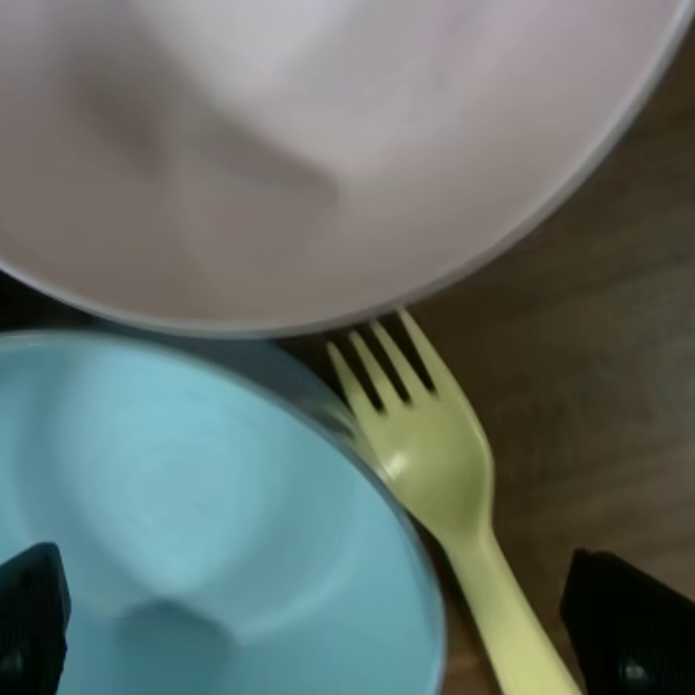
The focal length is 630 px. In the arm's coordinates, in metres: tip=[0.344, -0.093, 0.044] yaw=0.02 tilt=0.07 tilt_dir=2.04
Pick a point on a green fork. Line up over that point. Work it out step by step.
Green fork: at (425, 443)
Where the gripper would land: (340, 410)
Error right in the image ~ 0.020 m
Error up in the image ~ -0.006 m
Image right, in the arm's axes = (cos(yaw), sin(yaw)) = (cos(0.02), sin(0.02)) = (1.000, 0.020)
Image up, in the arm's axes = (-sin(yaw), cos(yaw)) = (-0.020, 1.000)
Move = error right * image right + error up * image up = 0.020 * (1.000, 0.020) + (-0.006) * (-0.020, 1.000) = (0.020, -0.006) m
New position = tip + move = (0.344, -0.093) + (0.020, -0.006) = (0.364, -0.099) m
Length of the move = sqrt(0.020**2 + (-0.006)**2) = 0.021 m
Lined up already (within 0.02 m)? 0.021 >= 0.02, so no
